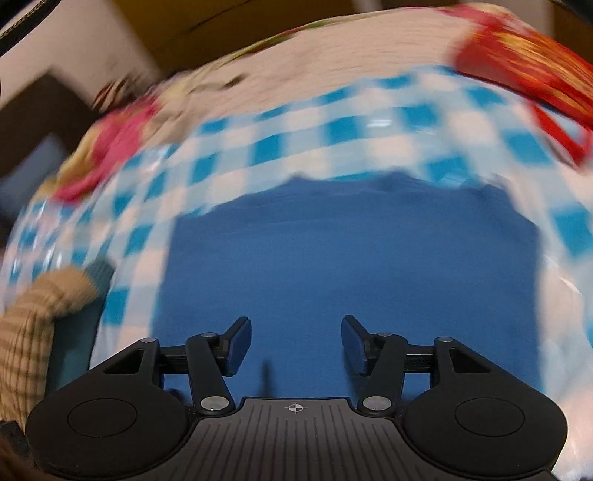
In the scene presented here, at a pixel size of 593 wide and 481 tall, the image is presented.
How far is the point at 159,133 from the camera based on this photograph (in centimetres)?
51.9

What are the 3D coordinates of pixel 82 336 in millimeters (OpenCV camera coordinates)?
(-300, 115, 286)

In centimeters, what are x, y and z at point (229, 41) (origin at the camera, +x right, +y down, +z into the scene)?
(-51.4, -159.4, 158.0)

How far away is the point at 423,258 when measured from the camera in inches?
8.52

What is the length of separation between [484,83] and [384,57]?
24.6 centimetres

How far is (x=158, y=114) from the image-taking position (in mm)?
648

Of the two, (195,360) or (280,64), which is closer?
(195,360)

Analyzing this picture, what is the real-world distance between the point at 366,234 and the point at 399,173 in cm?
9.4

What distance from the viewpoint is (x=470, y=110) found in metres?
0.272

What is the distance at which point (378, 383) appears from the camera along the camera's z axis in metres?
0.064

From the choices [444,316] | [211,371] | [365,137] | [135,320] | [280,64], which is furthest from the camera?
[280,64]

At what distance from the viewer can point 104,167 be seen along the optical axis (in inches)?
25.59

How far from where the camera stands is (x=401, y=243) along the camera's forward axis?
0.228 meters

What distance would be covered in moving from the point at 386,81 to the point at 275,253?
35.1 centimetres

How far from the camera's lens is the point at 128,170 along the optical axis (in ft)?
1.587

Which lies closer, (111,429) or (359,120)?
(111,429)

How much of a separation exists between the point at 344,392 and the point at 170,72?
8.136 feet
